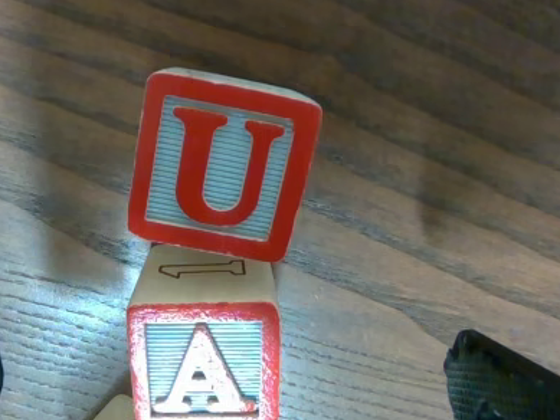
Straight-line distance, gripper fingertips to the cube seen at (203, 367)?

4 mm.

